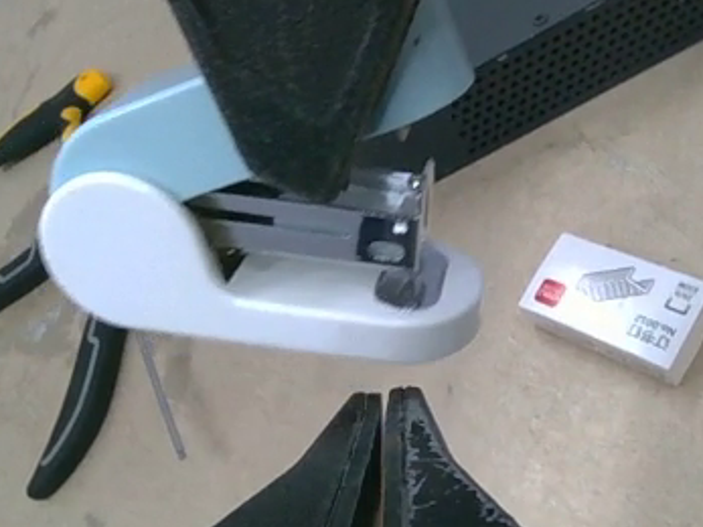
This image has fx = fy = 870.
Prompt: I'd like the distance from the camera to the spot at pixel column 292, row 333.
Response: About 13.1 cm.

Prompt: Which one is more distant from the lens: the spot at pixel column 418, row 78 or the spot at pixel column 458, row 106?
Response: The spot at pixel column 458, row 106.

Prompt: How far away from the viewer does the spot at pixel column 233, row 497 sit?
Response: About 31.0 cm.

Prompt: quick q: the spot at pixel column 19, row 226 farther from cam than the spot at pixel column 252, row 410? Write 1 for yes and 0 for no.
Response: 1

Prompt: depth of the spot at pixel column 373, row 211
Response: About 12.6 cm.

Prompt: Between the spot at pixel column 373, row 211 and the spot at pixel column 418, row 78, how far is it?
Response: About 2.2 cm.

